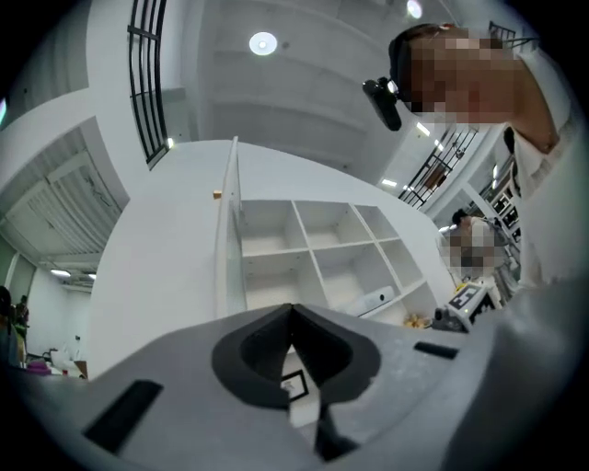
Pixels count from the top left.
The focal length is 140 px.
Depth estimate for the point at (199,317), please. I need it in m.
0.492 m
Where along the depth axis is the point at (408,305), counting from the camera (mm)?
719 mm
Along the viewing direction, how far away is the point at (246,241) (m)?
0.786 m
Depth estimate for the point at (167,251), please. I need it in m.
0.621 m
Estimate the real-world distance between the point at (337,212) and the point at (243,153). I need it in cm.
149.5 cm
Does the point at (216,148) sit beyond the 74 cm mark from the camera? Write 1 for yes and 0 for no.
1
